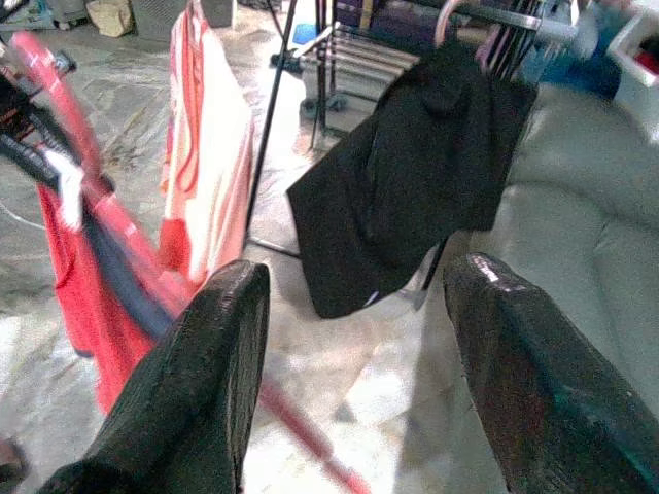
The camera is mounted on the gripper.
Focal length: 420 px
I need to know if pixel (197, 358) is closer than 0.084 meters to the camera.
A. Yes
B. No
A
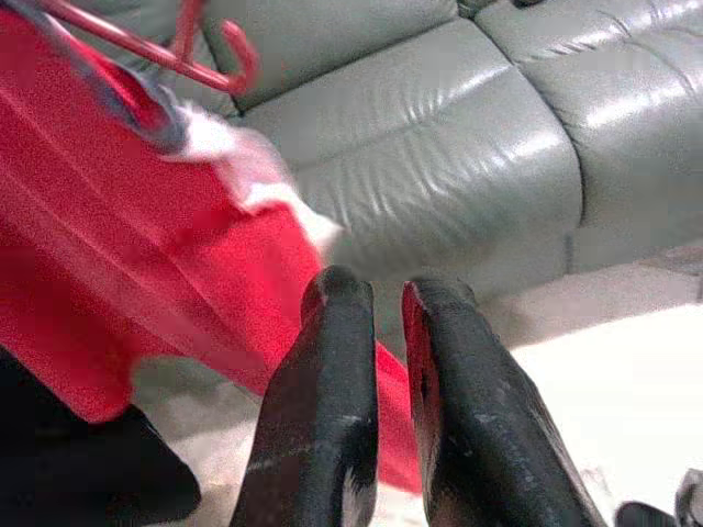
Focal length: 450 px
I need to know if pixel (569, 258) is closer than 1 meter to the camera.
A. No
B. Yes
B
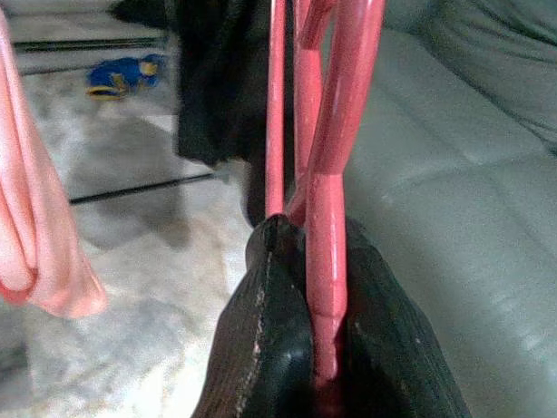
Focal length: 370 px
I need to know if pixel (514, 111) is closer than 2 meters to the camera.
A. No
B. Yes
B
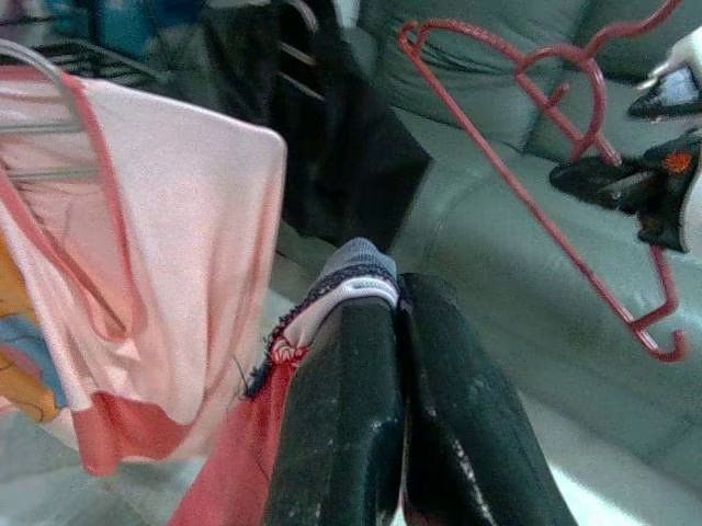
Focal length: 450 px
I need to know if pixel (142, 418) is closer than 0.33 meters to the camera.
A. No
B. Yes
A
